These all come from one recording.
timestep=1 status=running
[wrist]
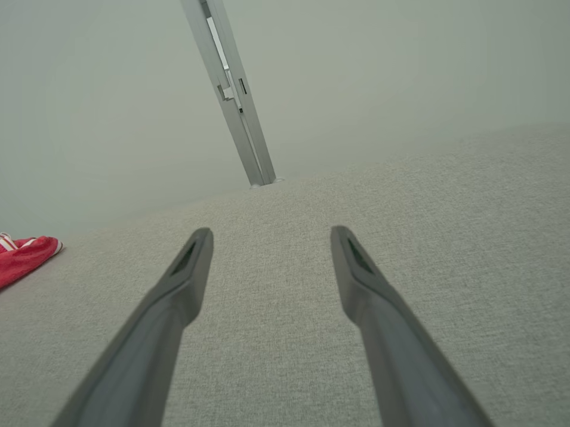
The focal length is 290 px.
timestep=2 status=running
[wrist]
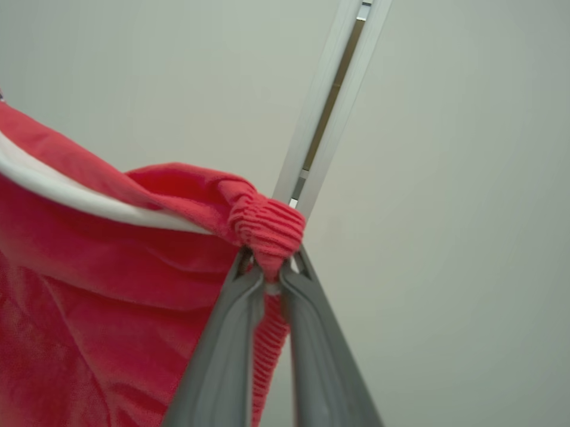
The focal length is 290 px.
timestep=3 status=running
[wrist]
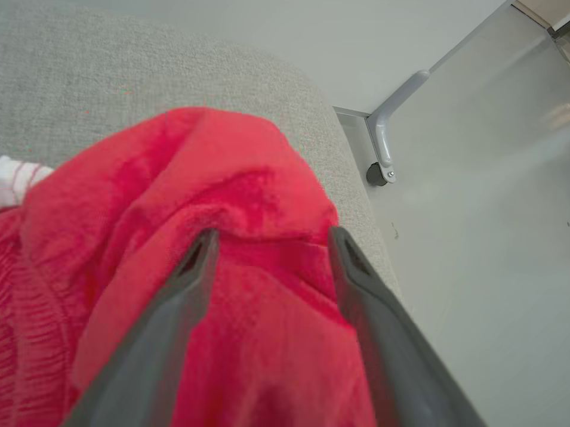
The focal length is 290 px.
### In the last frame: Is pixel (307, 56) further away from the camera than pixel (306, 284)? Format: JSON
{"result": true}

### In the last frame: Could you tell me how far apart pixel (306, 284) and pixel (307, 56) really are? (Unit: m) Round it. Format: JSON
{"result_m": 0.61}

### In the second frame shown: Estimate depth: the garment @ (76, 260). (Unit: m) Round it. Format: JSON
{"result_m": 0.14}

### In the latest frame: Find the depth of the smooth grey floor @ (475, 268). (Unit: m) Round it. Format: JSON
{"result_m": 0.82}

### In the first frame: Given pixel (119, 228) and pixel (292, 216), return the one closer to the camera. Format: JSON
{"result": "pixel (292, 216)"}

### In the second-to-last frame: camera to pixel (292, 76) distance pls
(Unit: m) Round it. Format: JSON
{"result_m": 0.56}

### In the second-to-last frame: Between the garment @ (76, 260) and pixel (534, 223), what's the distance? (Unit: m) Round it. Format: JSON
{"result_m": 0.64}

